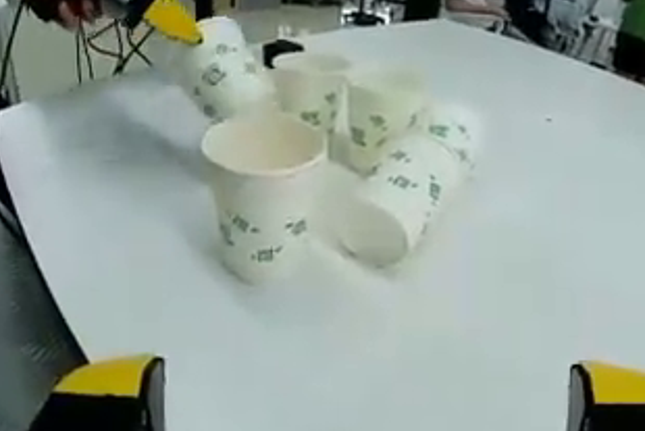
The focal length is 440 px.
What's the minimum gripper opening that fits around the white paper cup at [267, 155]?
6.1 cm.
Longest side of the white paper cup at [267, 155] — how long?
10.4 cm.
